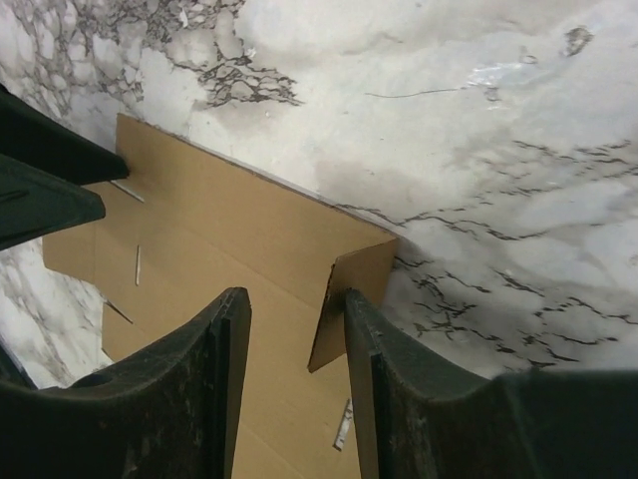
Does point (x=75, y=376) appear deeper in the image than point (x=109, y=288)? Yes.
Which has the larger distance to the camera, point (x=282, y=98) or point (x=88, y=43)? Point (x=88, y=43) is the farther one.
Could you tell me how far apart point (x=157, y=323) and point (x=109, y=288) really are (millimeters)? Somewhere around 62 millimetres.
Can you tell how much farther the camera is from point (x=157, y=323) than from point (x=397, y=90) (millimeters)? Roughly 128 millimetres.
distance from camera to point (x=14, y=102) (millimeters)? Its depth is about 246 millimetres.
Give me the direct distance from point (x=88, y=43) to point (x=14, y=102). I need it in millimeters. 70 millimetres or so.
